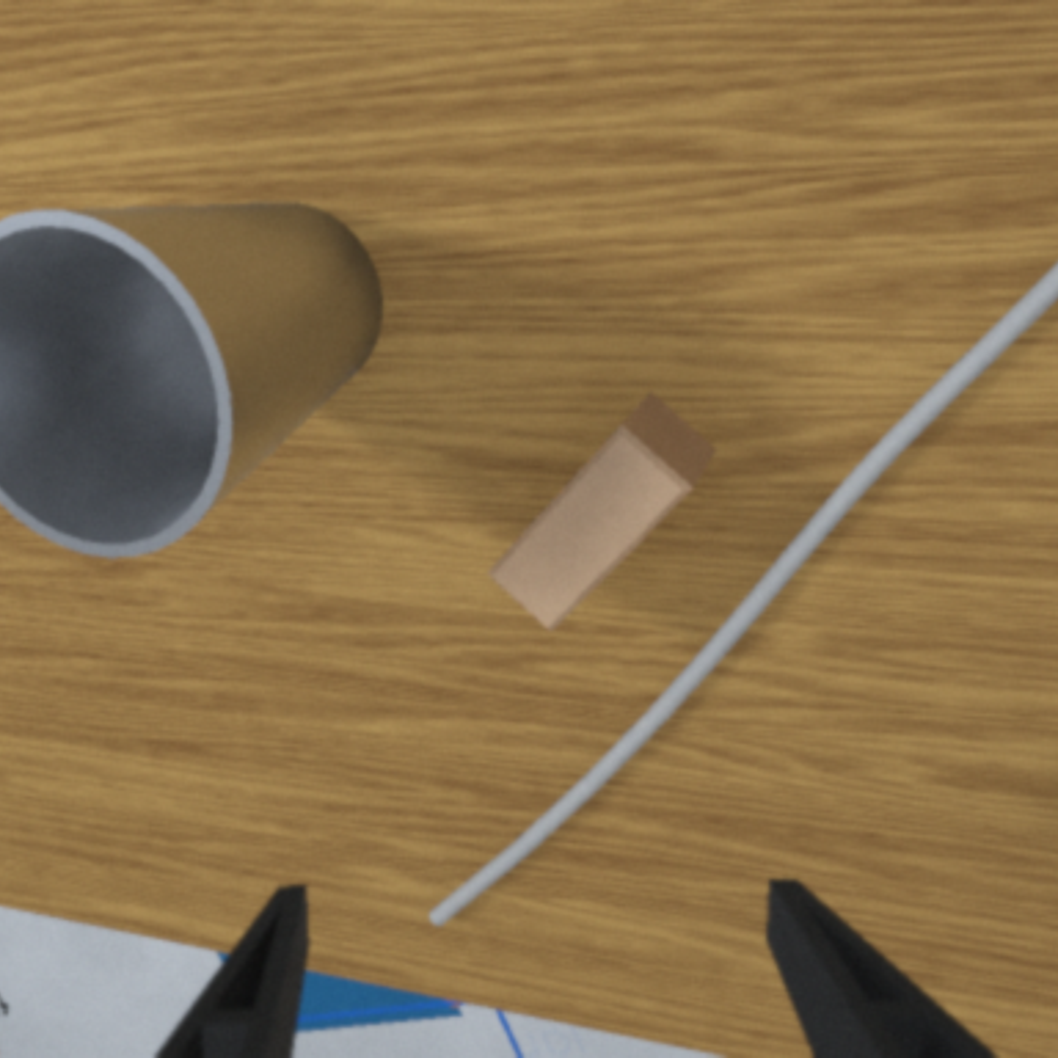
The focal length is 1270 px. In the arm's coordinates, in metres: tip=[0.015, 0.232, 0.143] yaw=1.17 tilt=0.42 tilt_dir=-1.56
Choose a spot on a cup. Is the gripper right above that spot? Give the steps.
Cup: pixel (125, 367)
Going straight down, the gripper lands at: (783, 417)
Error right in the picture ≈ -0.154 m
Error up in the picture ≈ 0.010 m
Picture right, in the arm's axes = (cos(yaw), sin(yaw)) = (cos(1.17), sin(1.17)) = (0.390, 0.921)
Picture up, in the arm's axes = (-sin(yaw), cos(yaw)) = (-0.921, 0.390)
Move = error right × picture right + error up × picture up = -0.154 × (0.390, 0.921) + 0.010 × (-0.921, 0.390) = (-0.069, -0.138) m
Goal = tip + move = (0.015, 0.232) + (-0.069, -0.138) = (-0.054, 0.094) m
Distance to move = √((-0.069)² + (-0.138)²) = 0.154 m
Lined up (within 0.02 m)? 0.154 ≥ 0.02, so no
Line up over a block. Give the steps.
Block: pixel (604, 511)
Going straight down, the gripper lands at: (783, 417)
Error right in the picture ≈ -0.034 m
Error up in the picture ≈ -0.017 m
Picture right, in the arm's axes = (cos(yaw), sin(yaw)) = (cos(1.17), sin(1.17)) = (0.390, 0.921)
Picture up, in the arm's axes = (-sin(yaw), cos(yaw)) = (-0.921, 0.390)
Move = error right × picture right + error up × picture up = -0.034 × (0.390, 0.921) + (-0.017) × (-0.921, 0.390) = (0.002, -0.038) m
Goal = tip + move = (0.015, 0.232) + (0.002, -0.038) = (0.017, 0.194) m
Distance to move = √(0.002² + (-0.038)²) = 0.038 m
Lined up before moving (within 0.02 m)? 0.038 ≥ 0.02, so no
